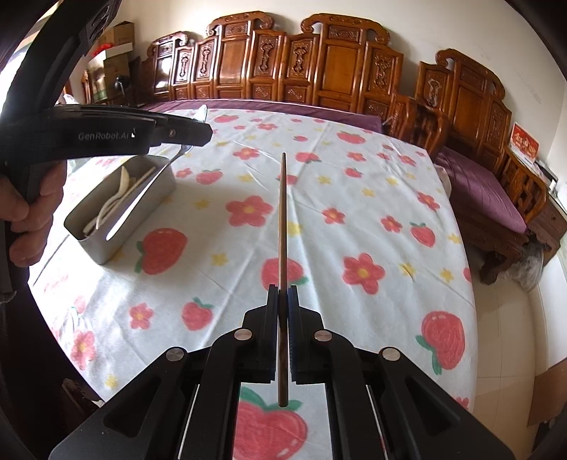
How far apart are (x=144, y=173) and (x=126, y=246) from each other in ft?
0.610

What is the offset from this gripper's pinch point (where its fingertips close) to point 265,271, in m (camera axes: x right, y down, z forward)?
(-0.021, 0.001, 0.118)

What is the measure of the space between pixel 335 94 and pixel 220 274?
4.020 feet

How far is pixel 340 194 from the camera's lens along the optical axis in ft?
1.139

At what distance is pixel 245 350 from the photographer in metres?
0.074

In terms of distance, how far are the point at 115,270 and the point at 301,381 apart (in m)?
0.288

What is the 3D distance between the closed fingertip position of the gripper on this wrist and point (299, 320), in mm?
40

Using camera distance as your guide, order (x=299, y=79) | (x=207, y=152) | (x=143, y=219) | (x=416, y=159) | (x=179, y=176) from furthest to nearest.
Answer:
(x=299, y=79) → (x=416, y=159) → (x=207, y=152) → (x=179, y=176) → (x=143, y=219)

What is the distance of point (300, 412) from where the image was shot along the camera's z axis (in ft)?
0.488

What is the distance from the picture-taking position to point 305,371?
0.066 m

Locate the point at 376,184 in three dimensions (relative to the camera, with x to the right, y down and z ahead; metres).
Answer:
(0.177, -0.103, 0.376)

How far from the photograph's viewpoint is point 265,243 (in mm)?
274

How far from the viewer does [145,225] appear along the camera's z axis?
289mm

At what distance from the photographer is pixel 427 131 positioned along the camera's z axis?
26.03 inches

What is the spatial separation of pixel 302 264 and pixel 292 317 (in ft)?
0.539

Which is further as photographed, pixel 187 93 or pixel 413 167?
pixel 187 93

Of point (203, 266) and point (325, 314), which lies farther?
point (203, 266)

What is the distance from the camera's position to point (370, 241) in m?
0.282

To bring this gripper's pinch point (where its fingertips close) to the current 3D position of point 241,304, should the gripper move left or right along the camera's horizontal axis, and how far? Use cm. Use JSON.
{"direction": "left", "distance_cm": 4.4}

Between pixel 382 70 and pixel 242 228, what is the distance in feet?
4.055

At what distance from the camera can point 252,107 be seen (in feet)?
3.363

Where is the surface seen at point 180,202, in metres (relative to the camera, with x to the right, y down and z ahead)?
(-0.165, -0.058, 0.324)

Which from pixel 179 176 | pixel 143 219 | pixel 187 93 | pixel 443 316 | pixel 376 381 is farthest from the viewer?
pixel 187 93

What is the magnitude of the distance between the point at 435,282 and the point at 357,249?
12.4 cm

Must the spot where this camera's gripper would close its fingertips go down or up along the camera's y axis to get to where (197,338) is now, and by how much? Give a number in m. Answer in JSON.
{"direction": "down", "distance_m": 0.063}

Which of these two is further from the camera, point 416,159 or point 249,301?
point 416,159

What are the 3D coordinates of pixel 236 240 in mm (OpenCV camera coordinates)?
(-59, 2, 276)
